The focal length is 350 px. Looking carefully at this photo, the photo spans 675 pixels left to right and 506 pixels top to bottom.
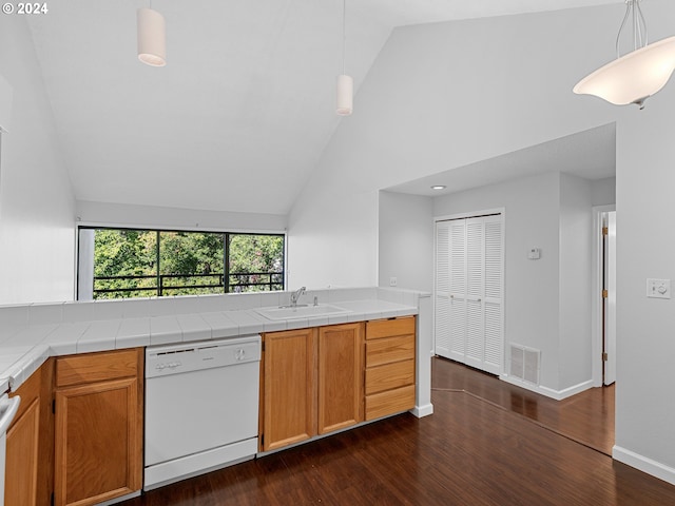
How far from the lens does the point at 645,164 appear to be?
213 centimetres

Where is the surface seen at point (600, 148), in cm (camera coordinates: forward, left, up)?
(268, -201, 80)

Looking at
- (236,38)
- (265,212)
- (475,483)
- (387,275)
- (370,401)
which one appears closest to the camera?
(475,483)

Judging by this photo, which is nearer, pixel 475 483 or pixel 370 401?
pixel 475 483

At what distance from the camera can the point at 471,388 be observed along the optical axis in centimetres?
364

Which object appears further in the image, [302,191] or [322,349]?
[302,191]

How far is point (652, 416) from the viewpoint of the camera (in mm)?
2109

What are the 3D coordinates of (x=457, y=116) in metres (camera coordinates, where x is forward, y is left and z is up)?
(3.20, -1.09, 1.25)

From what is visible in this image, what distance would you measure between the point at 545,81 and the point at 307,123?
3026 millimetres

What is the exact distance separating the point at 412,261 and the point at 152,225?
420 centimetres

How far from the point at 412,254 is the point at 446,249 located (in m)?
0.46

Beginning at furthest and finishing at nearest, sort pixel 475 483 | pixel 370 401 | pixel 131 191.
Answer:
pixel 131 191 → pixel 370 401 → pixel 475 483

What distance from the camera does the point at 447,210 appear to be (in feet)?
15.0

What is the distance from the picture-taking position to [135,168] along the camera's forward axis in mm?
4863

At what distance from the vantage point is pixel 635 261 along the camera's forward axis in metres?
2.19

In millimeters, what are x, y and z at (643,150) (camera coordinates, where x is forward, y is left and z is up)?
(2141, -1875, 629)

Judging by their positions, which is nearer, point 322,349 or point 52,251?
point 322,349

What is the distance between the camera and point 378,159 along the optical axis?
13.9 ft

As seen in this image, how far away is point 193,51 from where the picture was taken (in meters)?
3.56

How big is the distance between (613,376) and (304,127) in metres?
4.76

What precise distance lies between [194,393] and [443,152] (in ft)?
9.54

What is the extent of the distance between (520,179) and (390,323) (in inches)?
89.0

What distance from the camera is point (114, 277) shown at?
6145 mm
